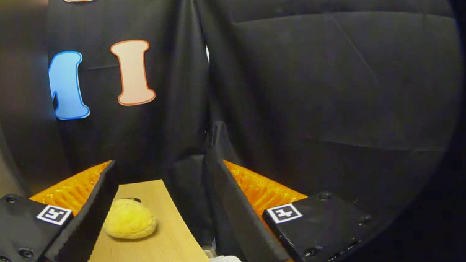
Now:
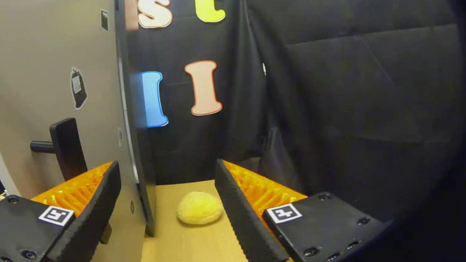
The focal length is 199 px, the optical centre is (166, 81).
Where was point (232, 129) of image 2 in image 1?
[169, 123]
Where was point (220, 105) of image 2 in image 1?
[152, 93]
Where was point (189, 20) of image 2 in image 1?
out of view
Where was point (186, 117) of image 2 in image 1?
[113, 108]
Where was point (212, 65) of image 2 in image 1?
[143, 45]
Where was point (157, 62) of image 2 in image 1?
[78, 41]
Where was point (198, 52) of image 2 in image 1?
[129, 30]
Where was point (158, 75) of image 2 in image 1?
[78, 56]
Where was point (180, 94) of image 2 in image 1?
[106, 80]
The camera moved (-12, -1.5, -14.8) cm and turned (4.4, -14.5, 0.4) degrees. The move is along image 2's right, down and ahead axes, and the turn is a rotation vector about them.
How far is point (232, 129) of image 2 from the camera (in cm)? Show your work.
Match in image 1: (169, 123)
Lens distortion: too large to triangulate
Depth by eye ≈ 99.4 cm
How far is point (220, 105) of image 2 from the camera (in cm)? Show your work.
Match in image 1: (152, 93)
Lens distortion: too large to triangulate
Depth by eye ≈ 101.0 cm
